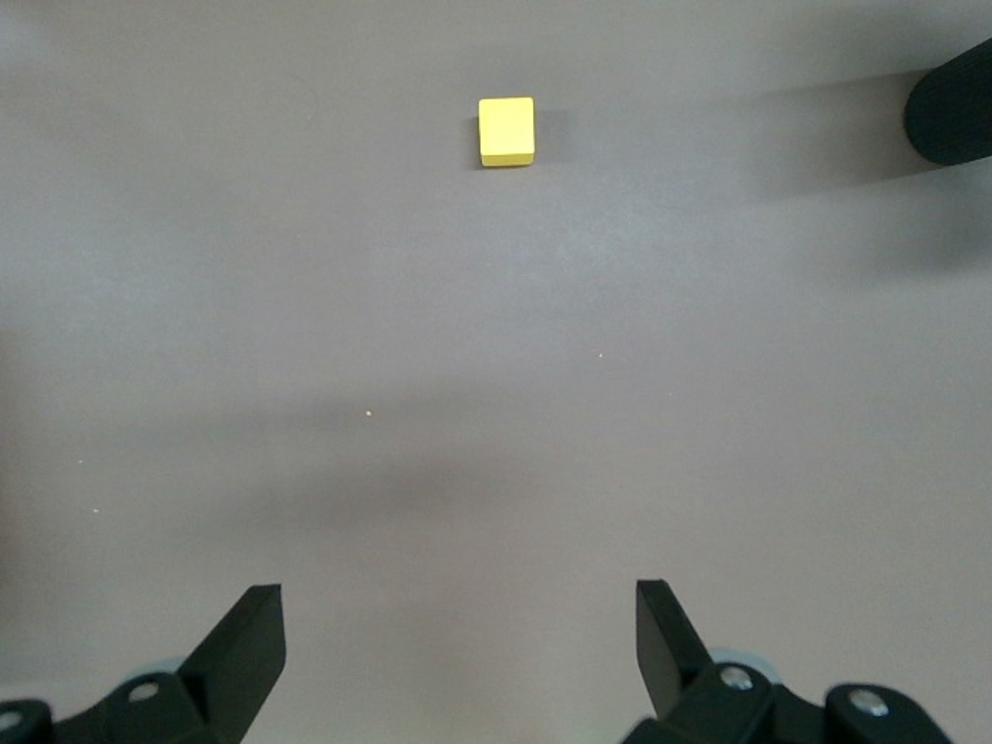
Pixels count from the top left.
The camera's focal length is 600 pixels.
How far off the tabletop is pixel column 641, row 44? 0 mm
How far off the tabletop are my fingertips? 456 mm
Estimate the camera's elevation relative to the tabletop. 610 mm
